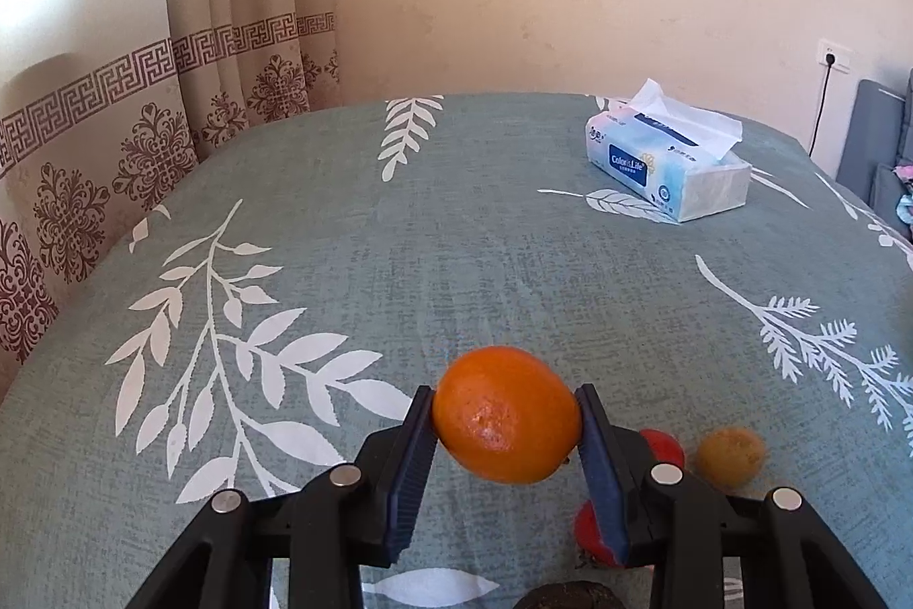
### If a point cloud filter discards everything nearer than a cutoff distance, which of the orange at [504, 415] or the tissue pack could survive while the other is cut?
The tissue pack

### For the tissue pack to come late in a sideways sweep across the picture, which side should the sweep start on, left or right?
Left

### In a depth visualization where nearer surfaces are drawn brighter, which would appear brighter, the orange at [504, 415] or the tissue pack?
The orange

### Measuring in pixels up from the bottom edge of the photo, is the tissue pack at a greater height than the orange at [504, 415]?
Yes

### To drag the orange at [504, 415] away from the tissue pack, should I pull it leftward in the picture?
Yes

